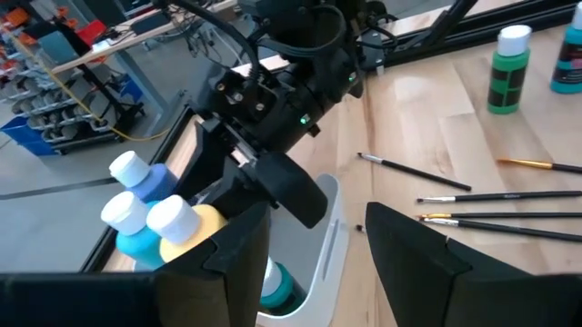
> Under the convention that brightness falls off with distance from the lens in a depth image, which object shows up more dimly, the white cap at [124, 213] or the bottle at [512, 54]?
the bottle
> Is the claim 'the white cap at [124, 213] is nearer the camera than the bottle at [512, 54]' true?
yes
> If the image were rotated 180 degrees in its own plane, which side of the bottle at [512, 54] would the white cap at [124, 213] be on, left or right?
right
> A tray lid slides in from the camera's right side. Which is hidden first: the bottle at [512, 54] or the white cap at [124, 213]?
the bottle
